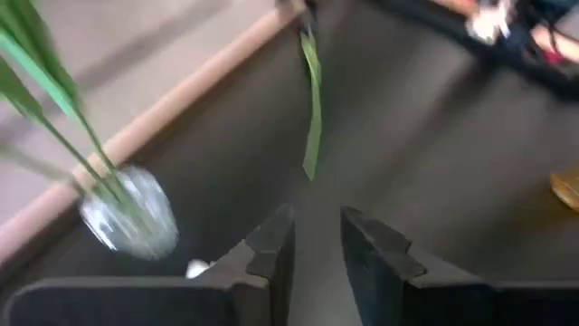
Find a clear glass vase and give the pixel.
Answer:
[131, 217]

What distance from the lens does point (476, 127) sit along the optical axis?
19.06 inches

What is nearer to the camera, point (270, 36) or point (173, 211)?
point (173, 211)

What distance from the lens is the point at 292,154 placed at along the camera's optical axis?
413mm

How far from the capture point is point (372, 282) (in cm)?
7.6

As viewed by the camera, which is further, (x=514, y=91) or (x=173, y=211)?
(x=514, y=91)

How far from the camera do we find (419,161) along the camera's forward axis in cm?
43.4

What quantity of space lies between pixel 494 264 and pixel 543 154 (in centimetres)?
23.7

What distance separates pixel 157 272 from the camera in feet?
1.041

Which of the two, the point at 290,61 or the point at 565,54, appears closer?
the point at 290,61

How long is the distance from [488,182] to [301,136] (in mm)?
285

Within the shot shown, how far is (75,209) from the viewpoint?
32.9cm

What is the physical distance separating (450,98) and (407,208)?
0.245m

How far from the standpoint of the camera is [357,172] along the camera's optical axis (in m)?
0.411

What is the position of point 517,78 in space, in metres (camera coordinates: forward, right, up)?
(0.559, 0.433, 0.168)

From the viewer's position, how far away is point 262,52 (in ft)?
1.672

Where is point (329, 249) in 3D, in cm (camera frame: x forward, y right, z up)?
(35.2, 4.5, -10.0)

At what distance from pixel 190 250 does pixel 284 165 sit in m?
0.159
